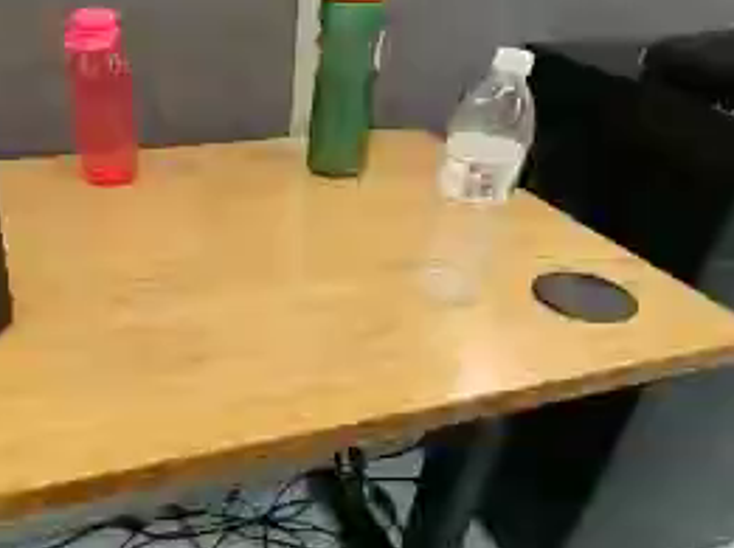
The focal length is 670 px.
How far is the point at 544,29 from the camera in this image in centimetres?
116.9

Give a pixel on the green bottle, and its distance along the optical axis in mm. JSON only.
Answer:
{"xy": [347, 77], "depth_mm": 828}

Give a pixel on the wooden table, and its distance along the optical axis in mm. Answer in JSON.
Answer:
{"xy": [139, 347], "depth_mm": 519}

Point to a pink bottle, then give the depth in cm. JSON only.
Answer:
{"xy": [102, 99], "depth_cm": 72.3}

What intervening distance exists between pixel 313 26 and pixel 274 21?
56mm

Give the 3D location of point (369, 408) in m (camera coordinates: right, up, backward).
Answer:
(0.002, -0.096, -0.483)

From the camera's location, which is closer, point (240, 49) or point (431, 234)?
point (431, 234)

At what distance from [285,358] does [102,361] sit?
143mm

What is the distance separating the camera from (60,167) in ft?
2.723

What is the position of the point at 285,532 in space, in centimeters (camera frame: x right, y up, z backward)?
(-13.4, -43.5, -108.1)

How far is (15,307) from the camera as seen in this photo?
1.803 ft

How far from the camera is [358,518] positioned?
1.051m

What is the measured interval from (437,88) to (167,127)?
0.413 metres

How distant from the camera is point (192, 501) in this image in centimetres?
113.2

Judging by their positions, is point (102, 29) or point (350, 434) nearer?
point (350, 434)

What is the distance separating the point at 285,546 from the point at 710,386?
0.649 metres

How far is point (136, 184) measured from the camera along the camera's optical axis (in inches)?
31.68

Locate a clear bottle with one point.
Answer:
(485, 161)

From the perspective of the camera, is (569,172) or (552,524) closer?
(552,524)

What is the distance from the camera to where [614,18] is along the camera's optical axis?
1.224 m

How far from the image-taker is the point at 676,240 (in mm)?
928
